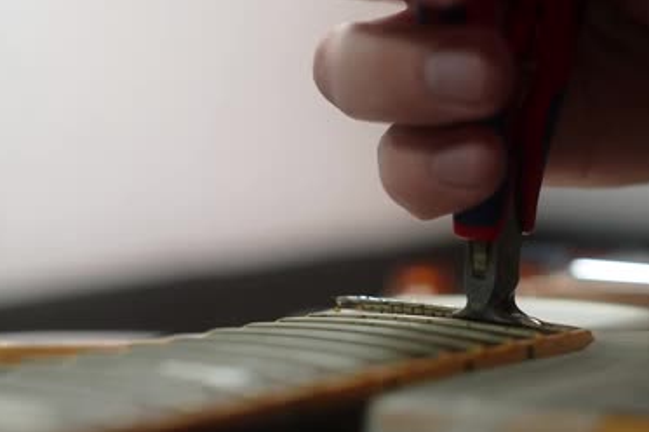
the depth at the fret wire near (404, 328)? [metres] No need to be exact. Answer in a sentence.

The fret wire near (404, 328) lies at roughly 0.36 m from the camera.

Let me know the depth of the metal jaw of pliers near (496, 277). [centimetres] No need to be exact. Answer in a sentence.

Seen from the camera, the metal jaw of pliers near (496, 277) lies at a depth of 38 cm.

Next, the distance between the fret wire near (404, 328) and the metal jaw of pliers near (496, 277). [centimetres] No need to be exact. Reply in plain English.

Straight-line distance, the fret wire near (404, 328) to the metal jaw of pliers near (496, 277): 3 cm.

